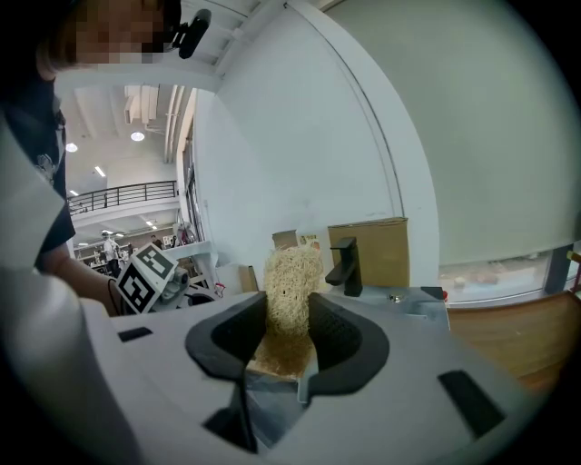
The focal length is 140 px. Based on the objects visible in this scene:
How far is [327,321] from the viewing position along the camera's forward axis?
0.250 feet

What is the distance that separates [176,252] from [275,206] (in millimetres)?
880

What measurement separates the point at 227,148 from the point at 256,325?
128.9cm

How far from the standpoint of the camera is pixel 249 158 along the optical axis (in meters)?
0.817

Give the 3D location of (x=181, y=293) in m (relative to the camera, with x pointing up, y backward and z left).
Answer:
(-0.104, -0.170, 0.173)

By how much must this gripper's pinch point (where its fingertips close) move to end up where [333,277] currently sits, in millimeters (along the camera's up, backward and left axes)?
(-58, -185, -103)

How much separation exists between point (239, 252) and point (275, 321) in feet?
3.633

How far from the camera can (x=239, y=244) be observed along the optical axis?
108.7 centimetres

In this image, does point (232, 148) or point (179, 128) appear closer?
point (232, 148)

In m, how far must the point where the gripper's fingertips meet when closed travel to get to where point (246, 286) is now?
1.091

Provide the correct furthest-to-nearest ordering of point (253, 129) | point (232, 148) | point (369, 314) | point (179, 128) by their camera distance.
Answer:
point (179, 128), point (232, 148), point (253, 129), point (369, 314)

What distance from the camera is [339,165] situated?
451 mm

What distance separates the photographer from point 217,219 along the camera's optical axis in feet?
4.466

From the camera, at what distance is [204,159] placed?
1448 mm

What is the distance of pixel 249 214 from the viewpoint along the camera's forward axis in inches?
35.58

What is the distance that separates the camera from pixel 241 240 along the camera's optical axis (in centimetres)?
103.9

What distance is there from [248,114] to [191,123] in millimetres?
3944

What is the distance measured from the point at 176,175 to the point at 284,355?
5806 millimetres

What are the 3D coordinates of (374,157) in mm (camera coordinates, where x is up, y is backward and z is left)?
(222, -366, -263)

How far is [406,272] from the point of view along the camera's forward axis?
1.079 ft

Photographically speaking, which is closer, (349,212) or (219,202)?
(349,212)

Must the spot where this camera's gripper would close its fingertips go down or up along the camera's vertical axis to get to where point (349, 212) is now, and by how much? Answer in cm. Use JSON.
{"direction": "up", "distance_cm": 10.6}

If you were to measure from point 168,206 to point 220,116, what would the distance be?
4374mm

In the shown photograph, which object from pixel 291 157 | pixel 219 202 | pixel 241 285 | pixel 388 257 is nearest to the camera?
pixel 388 257

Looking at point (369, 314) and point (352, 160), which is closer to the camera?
point (369, 314)

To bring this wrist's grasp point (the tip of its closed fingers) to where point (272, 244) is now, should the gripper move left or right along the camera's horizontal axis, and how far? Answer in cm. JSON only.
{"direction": "left", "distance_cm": 9.9}

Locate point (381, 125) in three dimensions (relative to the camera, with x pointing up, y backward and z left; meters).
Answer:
(0.311, -0.314, -0.275)
